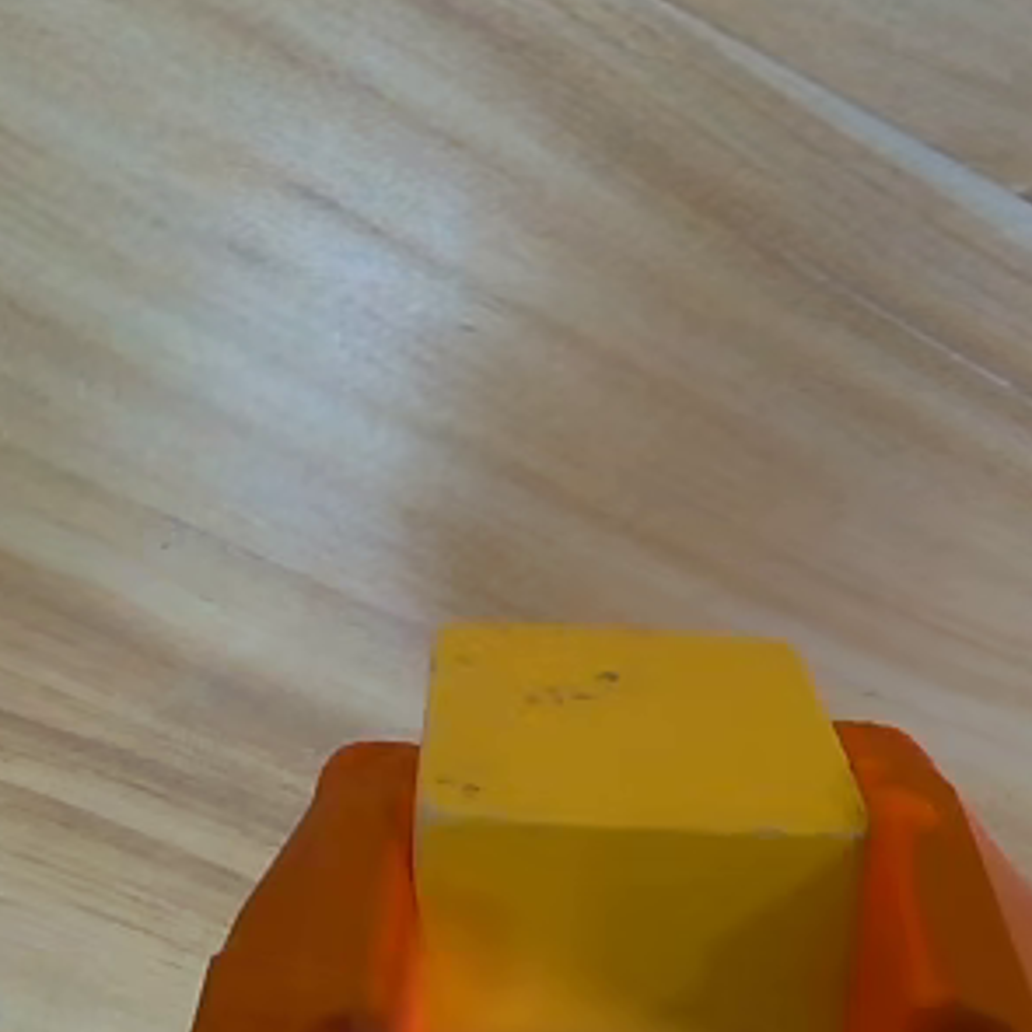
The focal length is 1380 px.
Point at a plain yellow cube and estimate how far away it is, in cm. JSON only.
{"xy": [638, 795], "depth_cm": 12.3}
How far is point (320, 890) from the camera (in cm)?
11.7
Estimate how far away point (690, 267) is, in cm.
15.7
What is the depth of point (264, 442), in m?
0.17
